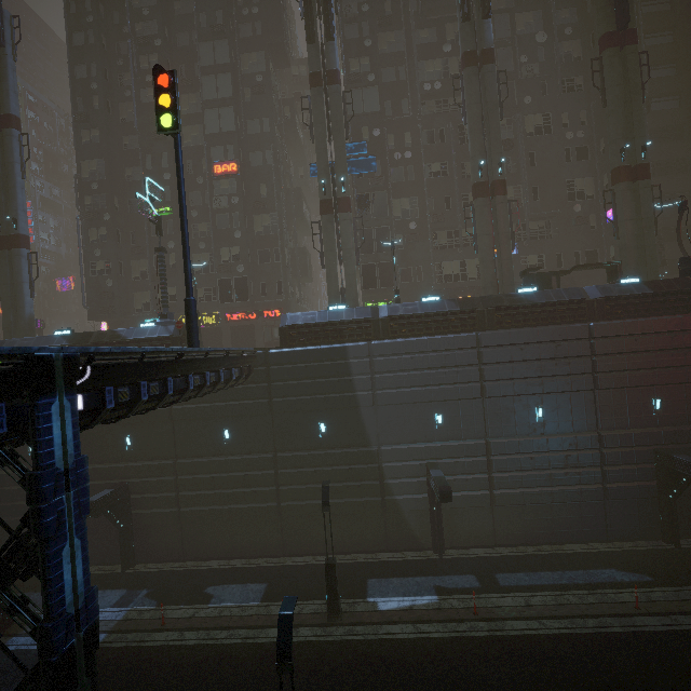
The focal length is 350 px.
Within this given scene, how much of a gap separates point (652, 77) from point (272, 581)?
5087cm

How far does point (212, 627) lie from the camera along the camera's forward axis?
15109 mm

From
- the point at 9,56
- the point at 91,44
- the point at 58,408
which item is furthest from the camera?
the point at 91,44

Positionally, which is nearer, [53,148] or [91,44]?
[91,44]

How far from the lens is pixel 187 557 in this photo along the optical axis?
2041 cm

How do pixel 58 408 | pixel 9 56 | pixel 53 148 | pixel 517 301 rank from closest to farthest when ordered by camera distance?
pixel 58 408
pixel 517 301
pixel 9 56
pixel 53 148

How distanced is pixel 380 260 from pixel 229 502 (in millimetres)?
21025

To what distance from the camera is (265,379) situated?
1997 cm

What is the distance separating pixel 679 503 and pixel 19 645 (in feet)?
107

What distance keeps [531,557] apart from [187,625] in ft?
55.8

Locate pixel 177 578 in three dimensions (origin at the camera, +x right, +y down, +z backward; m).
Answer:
(-9.13, 12.66, -18.80)

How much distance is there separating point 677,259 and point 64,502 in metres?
45.0

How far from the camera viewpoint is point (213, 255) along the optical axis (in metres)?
30.0

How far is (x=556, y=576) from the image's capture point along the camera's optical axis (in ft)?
54.1

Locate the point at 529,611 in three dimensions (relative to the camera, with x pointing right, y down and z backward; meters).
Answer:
(7.73, 11.17, -14.50)

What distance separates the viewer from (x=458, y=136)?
30391mm

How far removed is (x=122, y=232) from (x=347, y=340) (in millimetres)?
25789

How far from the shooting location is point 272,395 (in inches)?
784

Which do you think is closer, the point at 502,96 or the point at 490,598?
the point at 490,598

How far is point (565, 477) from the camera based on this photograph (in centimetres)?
1884

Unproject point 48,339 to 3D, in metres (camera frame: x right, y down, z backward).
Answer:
(-18.73, -0.37, -21.75)

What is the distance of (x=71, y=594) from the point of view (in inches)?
286

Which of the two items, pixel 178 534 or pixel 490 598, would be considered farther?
pixel 178 534
